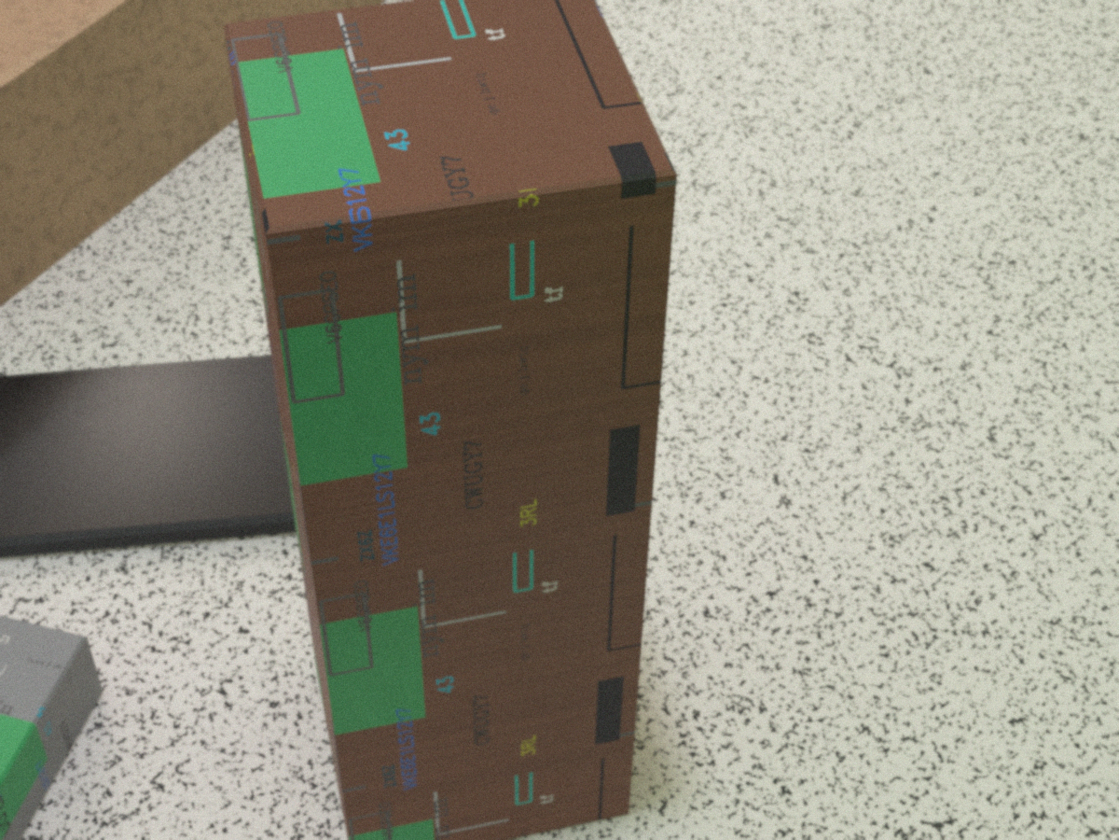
The camera sees the surface at (x=438, y=405) at a depth of 33.8 centimetres.
The surface at (x=160, y=98) appears at a camera distance of 62.4 centimetres.
The depth of the surface at (x=238, y=439) is 54.2 centimetres.
Of the surface at (x=307, y=711) and the box at (x=463, y=394), the one nearer the lens is the box at (x=463, y=394).
The estimated depth of the surface at (x=712, y=195) from the camera is 64.0 centimetres.
